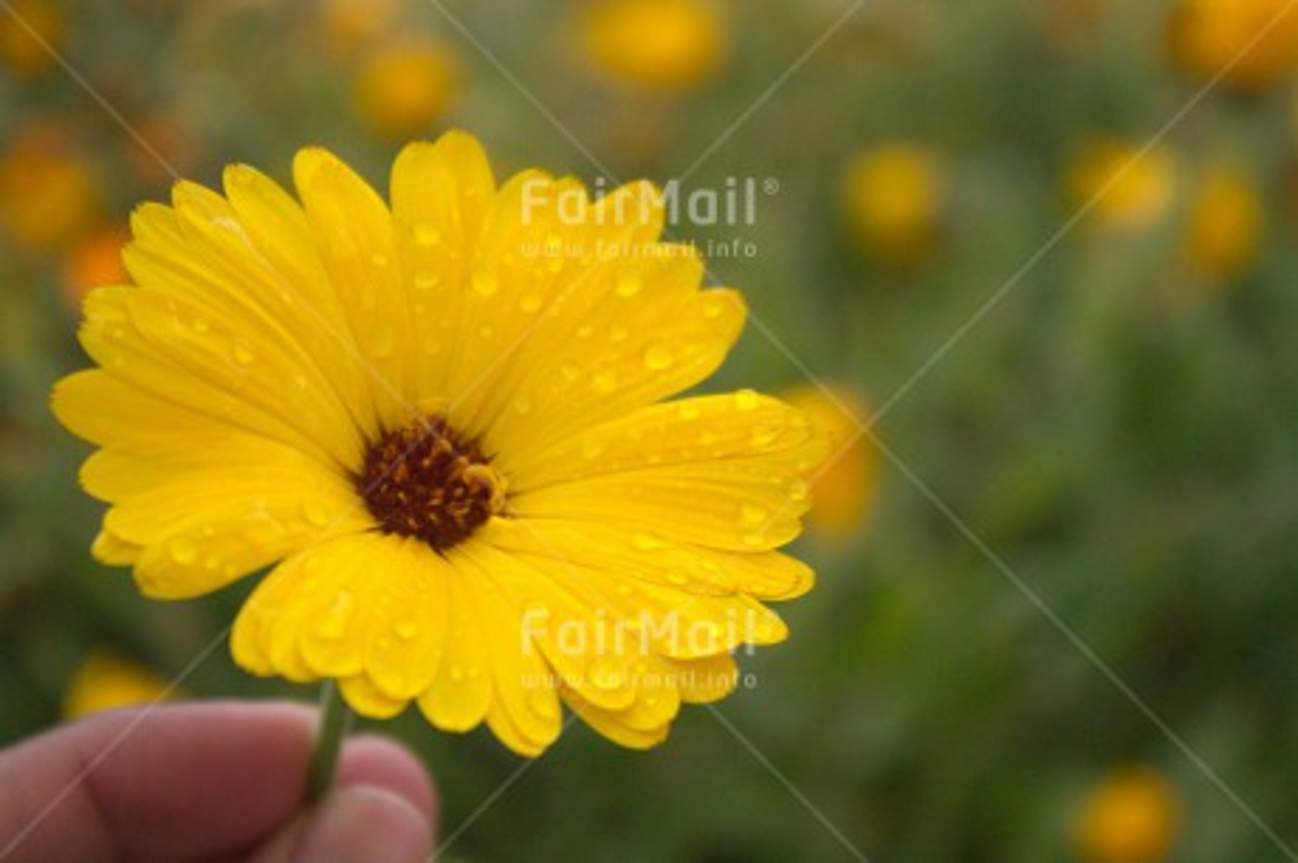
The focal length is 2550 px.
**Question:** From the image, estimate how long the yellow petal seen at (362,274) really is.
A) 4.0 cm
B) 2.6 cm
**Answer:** B

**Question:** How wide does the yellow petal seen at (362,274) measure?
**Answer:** 0.6 cm

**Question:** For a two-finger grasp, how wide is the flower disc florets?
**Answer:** 1.3 cm

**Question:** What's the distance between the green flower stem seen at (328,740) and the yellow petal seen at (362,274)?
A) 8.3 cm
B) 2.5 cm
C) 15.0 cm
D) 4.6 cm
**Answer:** D

